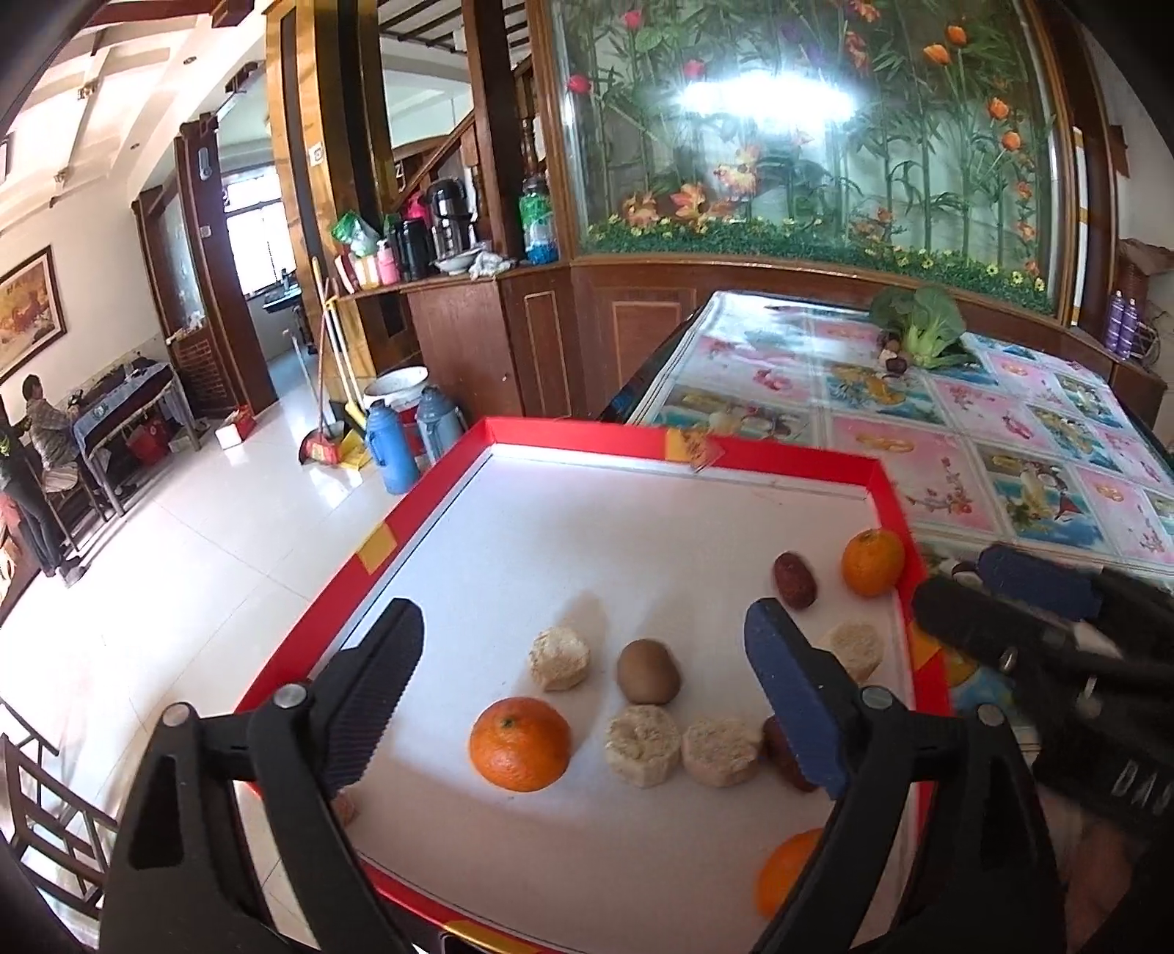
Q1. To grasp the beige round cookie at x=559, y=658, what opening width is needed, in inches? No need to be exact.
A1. 1

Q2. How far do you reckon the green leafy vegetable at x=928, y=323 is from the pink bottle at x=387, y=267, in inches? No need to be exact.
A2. 63

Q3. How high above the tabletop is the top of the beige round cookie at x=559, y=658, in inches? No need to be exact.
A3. 1

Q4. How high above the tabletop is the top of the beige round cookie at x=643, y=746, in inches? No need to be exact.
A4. 1

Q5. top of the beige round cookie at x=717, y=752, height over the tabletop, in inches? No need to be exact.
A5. 1

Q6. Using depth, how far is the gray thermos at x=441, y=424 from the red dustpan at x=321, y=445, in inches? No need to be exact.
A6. 31

